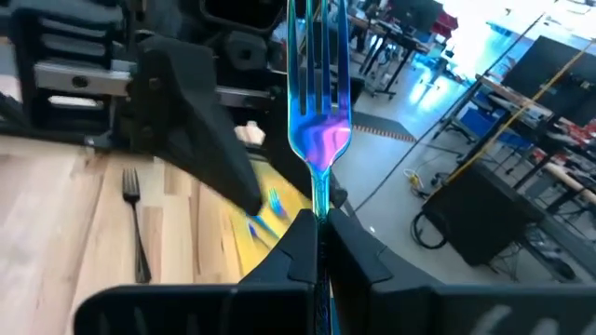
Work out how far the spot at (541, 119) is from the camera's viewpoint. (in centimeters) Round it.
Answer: 223
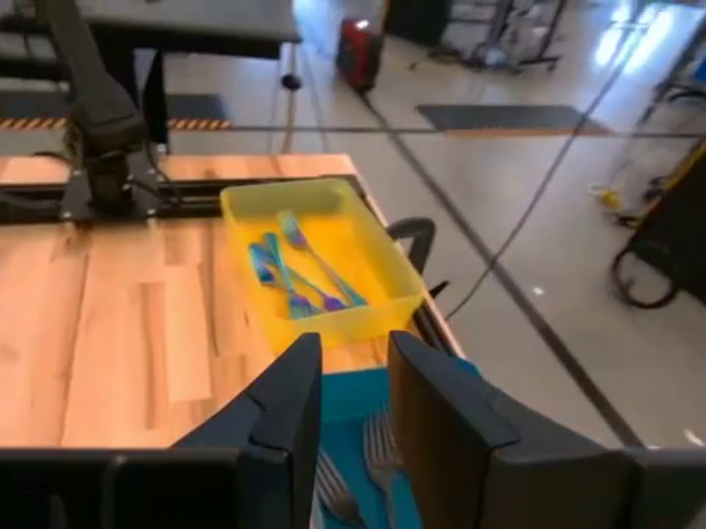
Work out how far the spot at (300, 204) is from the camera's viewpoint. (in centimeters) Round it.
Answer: 71
